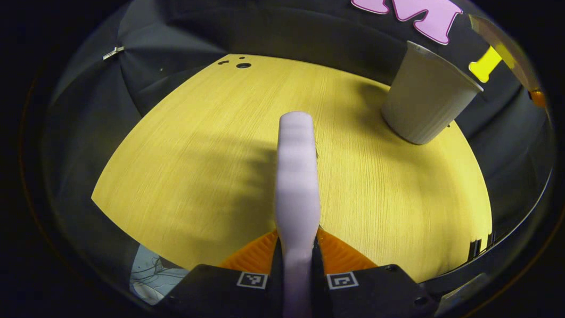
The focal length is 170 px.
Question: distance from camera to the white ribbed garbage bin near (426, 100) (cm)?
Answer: It's about 22.5cm away.

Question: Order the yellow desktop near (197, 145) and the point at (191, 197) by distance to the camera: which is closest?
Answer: The point at (191, 197), by the look of it.

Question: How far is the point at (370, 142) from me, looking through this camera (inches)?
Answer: Looks like 12.3in.

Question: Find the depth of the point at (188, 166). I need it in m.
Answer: Roughly 0.264m from the viewpoint.

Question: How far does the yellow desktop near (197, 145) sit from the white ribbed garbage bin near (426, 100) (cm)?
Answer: The distance is about 45.4cm.

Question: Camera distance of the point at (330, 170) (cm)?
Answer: That's 27.5cm.

